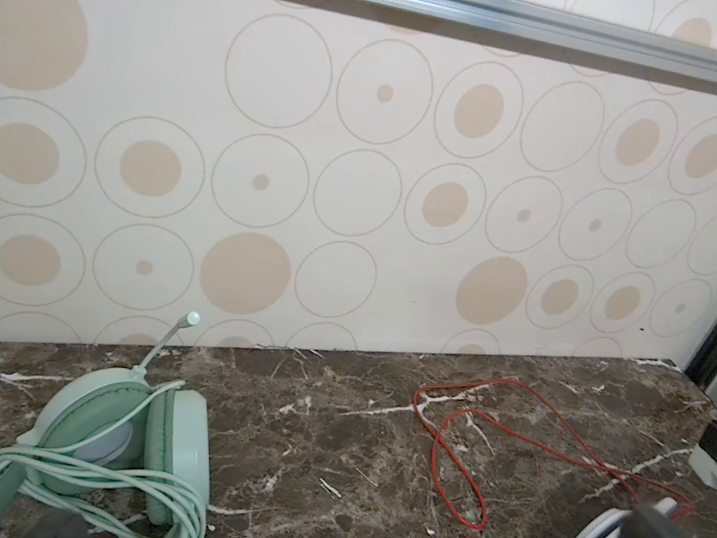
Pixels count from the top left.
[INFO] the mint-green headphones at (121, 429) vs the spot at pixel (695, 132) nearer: The mint-green headphones at (121, 429).
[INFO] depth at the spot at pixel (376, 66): 0.535 m.
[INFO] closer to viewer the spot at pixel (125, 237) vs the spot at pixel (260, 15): The spot at pixel (260, 15).
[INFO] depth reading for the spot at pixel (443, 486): 0.584 m.
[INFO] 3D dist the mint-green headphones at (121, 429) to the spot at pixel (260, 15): 0.357 m.
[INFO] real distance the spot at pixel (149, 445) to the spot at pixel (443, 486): 0.309 m.
